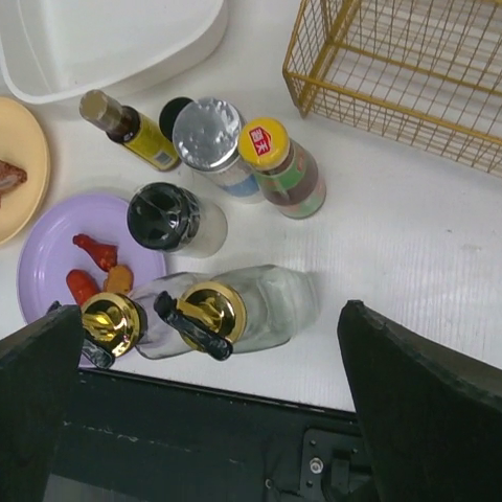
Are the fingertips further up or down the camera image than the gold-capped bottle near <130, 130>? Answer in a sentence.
In the camera image, the fingertips appear further down.

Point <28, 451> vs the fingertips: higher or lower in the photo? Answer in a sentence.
In the photo, point <28, 451> appears lower than the fingertips.

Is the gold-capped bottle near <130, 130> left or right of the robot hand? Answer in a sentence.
To line up with the gold-capped bottle near <130, 130>, the gripper must shift left.

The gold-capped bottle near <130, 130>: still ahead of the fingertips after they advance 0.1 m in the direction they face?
yes

